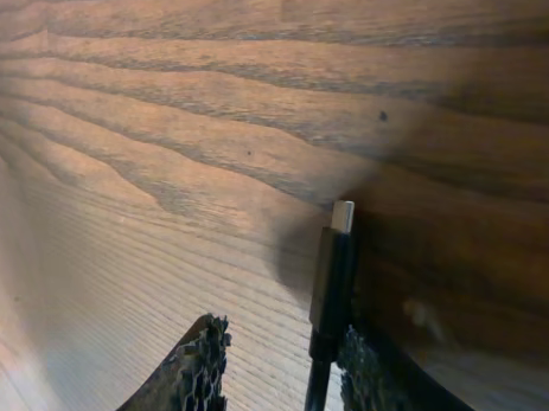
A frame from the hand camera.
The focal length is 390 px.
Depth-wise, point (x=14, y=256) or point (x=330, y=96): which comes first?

Pretty sure it's point (x=330, y=96).

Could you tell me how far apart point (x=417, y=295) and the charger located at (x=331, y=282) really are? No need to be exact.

It comes to 0.02 m.

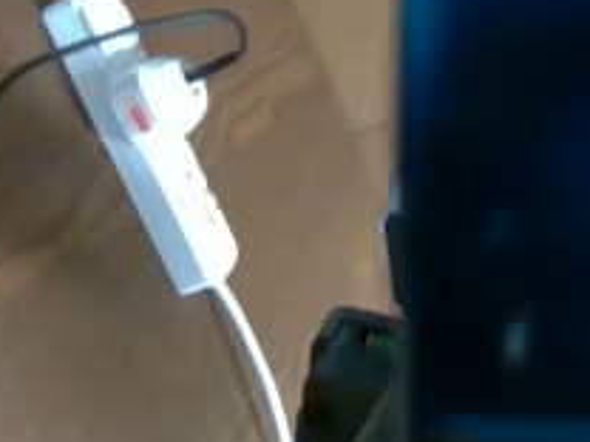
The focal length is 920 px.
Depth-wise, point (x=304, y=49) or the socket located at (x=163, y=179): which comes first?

Pretty sure it's the socket located at (x=163, y=179).

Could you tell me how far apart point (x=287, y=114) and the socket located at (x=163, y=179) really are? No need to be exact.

It comes to 0.29 m.

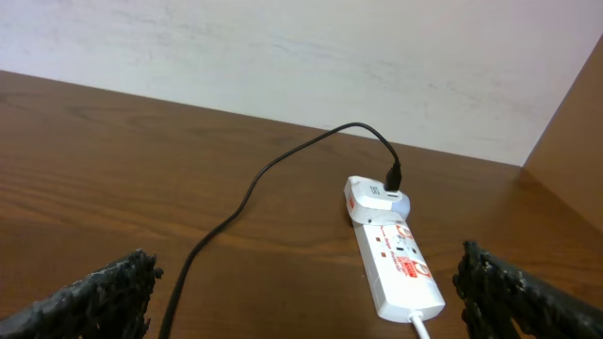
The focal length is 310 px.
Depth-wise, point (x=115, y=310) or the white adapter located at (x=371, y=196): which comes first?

Pretty sure it's point (x=115, y=310).

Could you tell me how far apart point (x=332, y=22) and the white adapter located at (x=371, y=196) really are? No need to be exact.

It comes to 0.34 m.

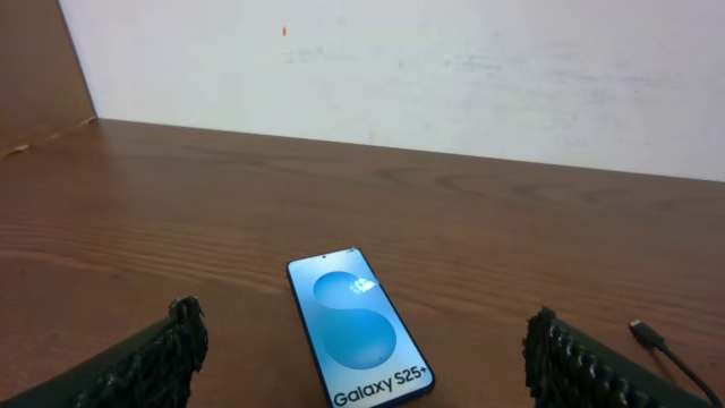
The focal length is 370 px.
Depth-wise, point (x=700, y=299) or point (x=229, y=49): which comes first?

Pretty sure it's point (x=700, y=299).

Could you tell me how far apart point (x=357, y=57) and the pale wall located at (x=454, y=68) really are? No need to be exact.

It comes to 0.14 m.

